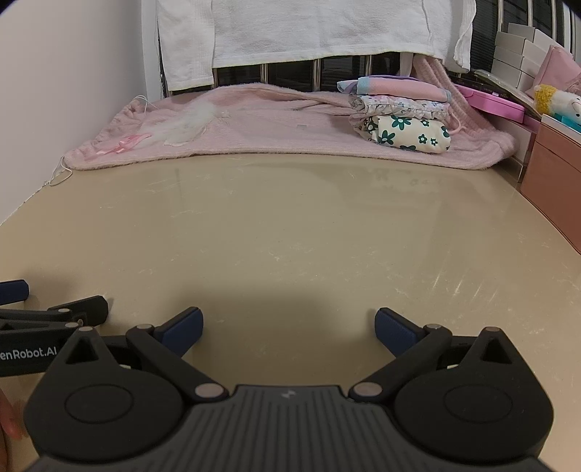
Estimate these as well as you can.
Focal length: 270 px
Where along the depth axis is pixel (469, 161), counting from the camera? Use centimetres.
36.7
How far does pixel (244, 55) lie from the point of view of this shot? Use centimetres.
50.3
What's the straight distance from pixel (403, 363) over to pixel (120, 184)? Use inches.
15.4
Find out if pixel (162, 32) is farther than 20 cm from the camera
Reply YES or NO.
YES.
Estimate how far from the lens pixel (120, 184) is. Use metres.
0.322
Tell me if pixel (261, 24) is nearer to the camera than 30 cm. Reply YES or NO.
NO.
